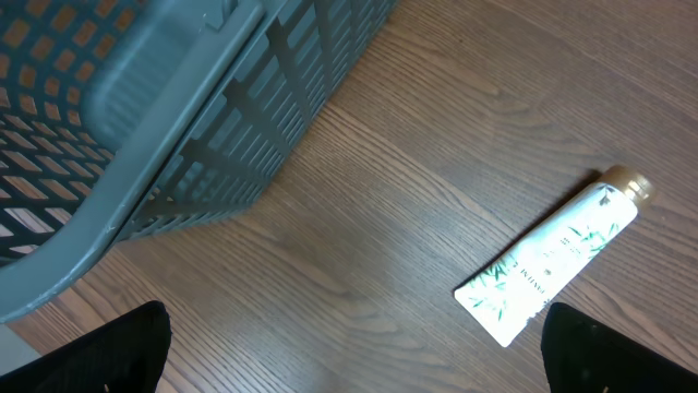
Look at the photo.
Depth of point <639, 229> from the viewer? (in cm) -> 37.9 cm
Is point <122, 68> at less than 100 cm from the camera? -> yes
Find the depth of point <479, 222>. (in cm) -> 39.0 cm
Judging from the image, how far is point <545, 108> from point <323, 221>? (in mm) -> 282 mm
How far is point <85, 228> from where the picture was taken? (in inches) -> 5.4 in
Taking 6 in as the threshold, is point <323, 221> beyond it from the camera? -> yes
